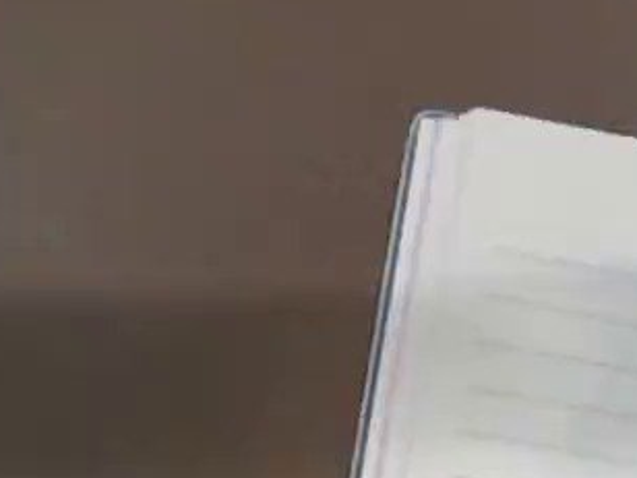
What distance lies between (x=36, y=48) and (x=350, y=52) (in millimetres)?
55

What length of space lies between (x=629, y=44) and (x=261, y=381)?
87mm

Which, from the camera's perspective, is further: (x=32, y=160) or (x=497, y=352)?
(x=32, y=160)

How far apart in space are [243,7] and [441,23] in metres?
0.034

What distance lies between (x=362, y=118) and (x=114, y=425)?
70mm

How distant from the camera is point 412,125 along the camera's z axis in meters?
0.141

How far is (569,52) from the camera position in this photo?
13.7 cm

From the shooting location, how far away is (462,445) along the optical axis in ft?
0.436

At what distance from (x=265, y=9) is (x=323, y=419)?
0.072 meters

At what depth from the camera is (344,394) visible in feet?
0.462

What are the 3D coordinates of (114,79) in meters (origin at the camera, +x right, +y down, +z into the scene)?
(-0.035, -0.027, 0.151)

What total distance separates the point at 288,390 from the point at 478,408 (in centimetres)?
3.4

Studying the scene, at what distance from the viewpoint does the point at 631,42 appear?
0.443 feet

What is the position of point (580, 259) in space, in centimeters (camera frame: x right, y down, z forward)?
(4.4, 0.3, 13.1)

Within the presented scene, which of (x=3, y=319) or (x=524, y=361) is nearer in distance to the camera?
(x=524, y=361)

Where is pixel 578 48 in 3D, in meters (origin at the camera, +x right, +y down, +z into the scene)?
(0.045, -0.033, 0.137)

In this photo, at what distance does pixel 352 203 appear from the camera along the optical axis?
14.2cm

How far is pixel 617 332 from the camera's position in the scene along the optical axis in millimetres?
129

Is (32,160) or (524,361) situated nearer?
(524,361)

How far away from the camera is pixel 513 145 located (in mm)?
134

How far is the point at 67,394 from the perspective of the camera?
15.0 cm
